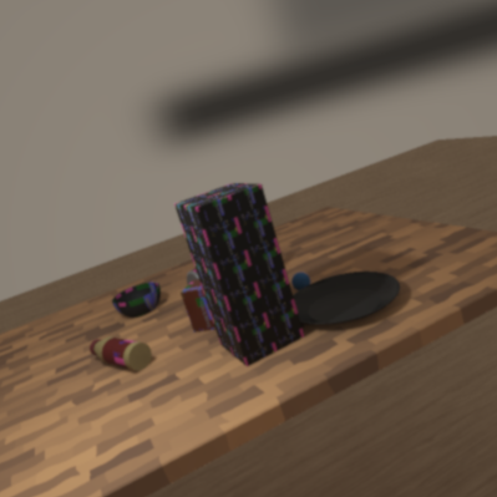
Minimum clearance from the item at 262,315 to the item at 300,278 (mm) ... 101 millimeters
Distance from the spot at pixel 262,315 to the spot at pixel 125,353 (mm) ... 254 millimeters
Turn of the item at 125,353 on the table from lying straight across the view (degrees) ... 41°
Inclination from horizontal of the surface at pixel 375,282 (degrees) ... 25°
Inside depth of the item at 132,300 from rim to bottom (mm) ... 42 millimeters
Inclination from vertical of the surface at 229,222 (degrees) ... 0°
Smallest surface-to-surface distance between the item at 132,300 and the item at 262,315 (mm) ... 288 millimeters
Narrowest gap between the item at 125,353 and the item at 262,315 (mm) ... 120 millimeters
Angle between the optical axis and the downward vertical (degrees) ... 75°
